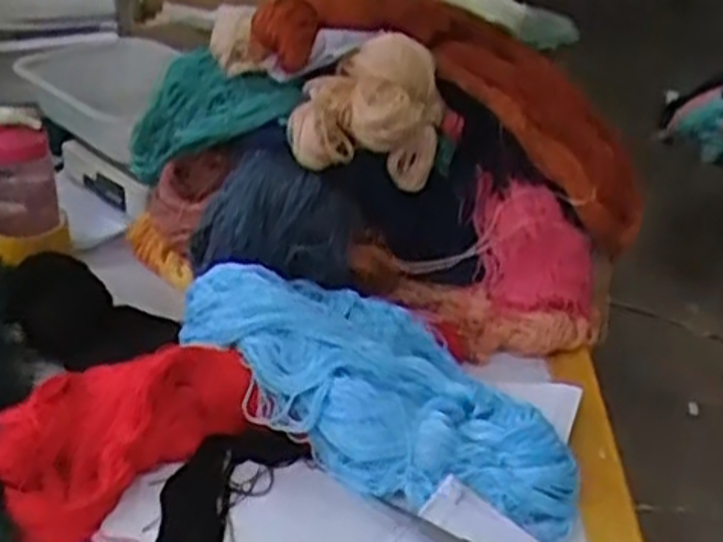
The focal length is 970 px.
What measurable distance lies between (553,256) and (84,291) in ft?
1.626

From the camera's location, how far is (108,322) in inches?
38.45

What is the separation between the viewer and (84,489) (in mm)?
766

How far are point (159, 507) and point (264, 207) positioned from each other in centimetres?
31.3

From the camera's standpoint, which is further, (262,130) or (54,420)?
(262,130)

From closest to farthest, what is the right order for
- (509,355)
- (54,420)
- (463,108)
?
(54,420) < (509,355) < (463,108)

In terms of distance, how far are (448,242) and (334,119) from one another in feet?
0.648

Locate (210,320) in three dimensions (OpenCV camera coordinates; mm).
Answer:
(-140, 46, 898)

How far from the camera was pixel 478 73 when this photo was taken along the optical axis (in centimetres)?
113.2

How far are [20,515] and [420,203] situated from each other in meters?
0.524

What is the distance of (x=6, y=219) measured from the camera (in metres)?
1.033

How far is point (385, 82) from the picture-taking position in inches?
38.63

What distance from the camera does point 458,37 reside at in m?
1.152

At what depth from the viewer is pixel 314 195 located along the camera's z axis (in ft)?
3.211

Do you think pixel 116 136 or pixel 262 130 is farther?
pixel 116 136

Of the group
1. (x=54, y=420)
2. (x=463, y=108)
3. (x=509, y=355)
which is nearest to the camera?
(x=54, y=420)

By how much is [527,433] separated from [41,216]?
0.576 m

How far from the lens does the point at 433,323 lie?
977mm

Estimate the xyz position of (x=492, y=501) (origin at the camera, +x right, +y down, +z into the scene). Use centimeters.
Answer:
(10.5, 18.4, 77.5)

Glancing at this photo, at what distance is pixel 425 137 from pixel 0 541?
0.584 metres

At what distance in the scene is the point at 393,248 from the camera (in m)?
1.058

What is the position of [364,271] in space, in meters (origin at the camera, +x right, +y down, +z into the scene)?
(0.003, 0.001, 1.038)

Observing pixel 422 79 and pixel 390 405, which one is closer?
pixel 390 405
